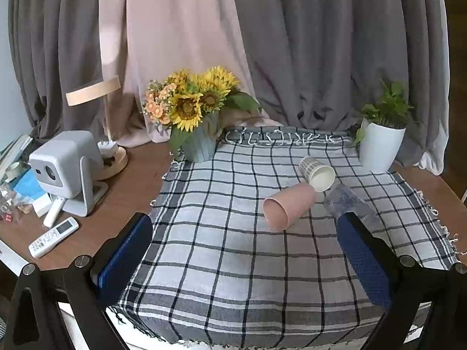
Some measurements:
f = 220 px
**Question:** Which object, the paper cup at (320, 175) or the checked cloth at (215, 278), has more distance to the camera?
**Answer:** The paper cup.

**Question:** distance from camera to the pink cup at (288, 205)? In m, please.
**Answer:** 0.406 metres.

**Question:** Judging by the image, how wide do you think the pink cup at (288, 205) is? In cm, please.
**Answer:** 6.6 centimetres.

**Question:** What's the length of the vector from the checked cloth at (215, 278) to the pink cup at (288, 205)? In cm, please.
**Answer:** 19.0 centimetres.

